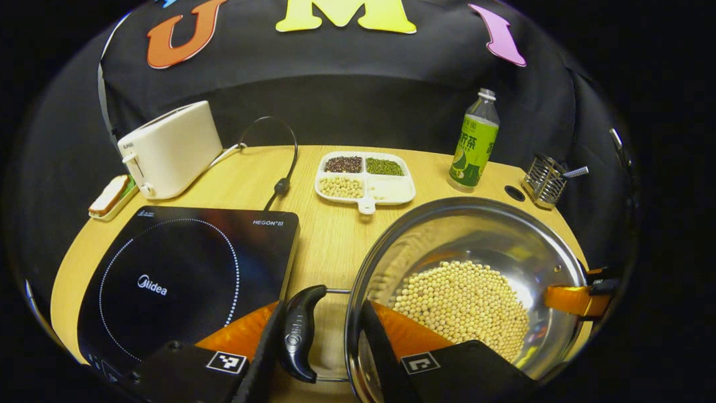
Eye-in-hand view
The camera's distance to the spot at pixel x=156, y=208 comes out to 19.8 centimetres.
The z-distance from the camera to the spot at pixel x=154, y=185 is 24.4 centimetres.
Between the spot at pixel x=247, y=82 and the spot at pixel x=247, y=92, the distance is 3.1 centimetres.
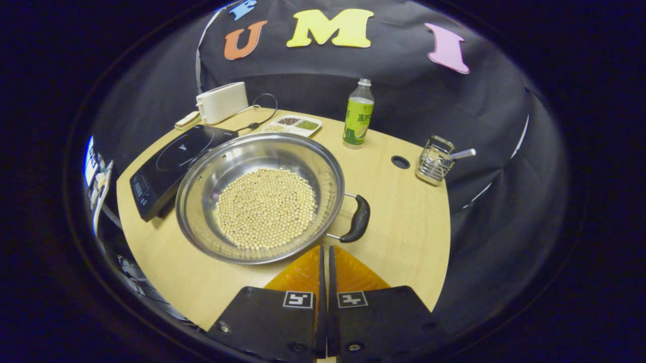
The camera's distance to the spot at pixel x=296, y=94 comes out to 60.1 centimetres.
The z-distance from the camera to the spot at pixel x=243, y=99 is 56.3 centimetres.
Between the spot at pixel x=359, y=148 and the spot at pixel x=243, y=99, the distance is 58.4 centimetres.
